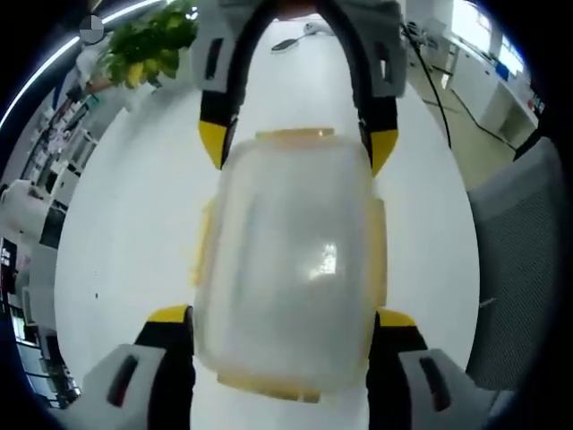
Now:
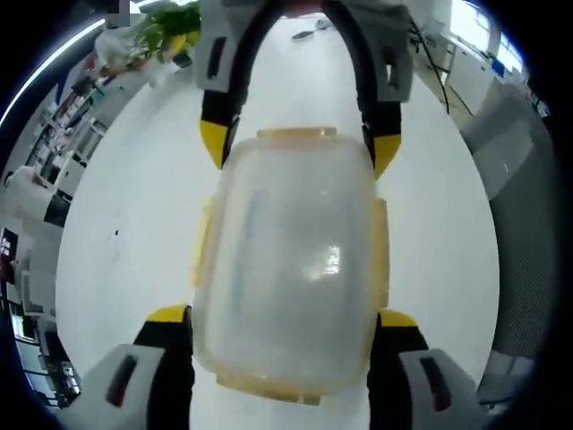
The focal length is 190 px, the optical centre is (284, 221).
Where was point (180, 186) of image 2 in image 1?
[137, 273]
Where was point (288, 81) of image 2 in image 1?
[246, 126]
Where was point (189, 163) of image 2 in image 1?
[142, 246]
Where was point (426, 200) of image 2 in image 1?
hidden
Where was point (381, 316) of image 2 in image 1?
on the gripper
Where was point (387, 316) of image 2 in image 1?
on the gripper
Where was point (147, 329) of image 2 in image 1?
on the gripper
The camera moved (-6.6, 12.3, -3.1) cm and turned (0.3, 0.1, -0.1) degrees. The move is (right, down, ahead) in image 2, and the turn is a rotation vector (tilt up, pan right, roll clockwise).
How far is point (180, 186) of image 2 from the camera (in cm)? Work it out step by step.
Same point in image 1: (137, 273)
Lens distortion: too large to triangulate
Estimated depth ≈ 23.3 cm
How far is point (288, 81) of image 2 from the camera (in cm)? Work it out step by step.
Same point in image 1: (246, 126)
Lens distortion: too large to triangulate
Estimated depth ≈ 28.5 cm
